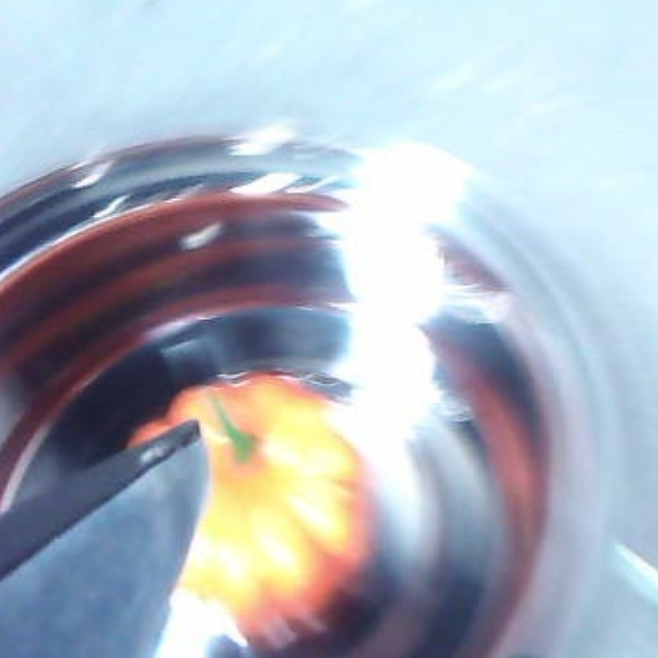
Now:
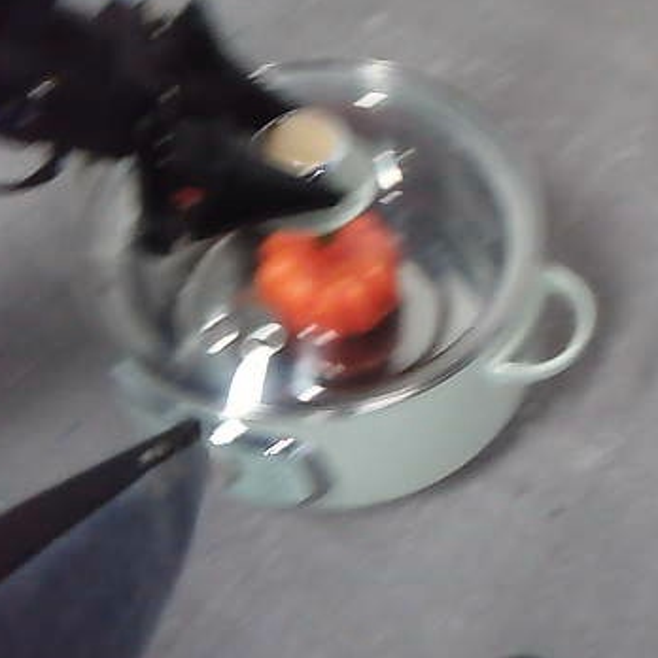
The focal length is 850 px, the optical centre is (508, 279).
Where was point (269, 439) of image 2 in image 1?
out of view
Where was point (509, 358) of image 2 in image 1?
out of view
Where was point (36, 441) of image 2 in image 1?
out of view
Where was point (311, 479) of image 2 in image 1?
out of view
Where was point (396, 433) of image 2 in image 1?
out of view
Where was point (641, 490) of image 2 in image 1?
out of view
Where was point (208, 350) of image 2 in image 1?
hidden
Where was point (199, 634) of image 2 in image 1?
out of view
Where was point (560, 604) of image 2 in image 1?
out of view
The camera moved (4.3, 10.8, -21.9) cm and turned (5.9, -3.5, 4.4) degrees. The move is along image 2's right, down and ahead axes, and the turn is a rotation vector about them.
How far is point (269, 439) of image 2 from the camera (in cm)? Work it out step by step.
Same point in image 1: out of view, so can't triangulate
Depth: about 40.0 cm
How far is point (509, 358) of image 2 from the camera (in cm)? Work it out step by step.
Same point in image 1: out of view, so can't triangulate
Depth: about 43.3 cm
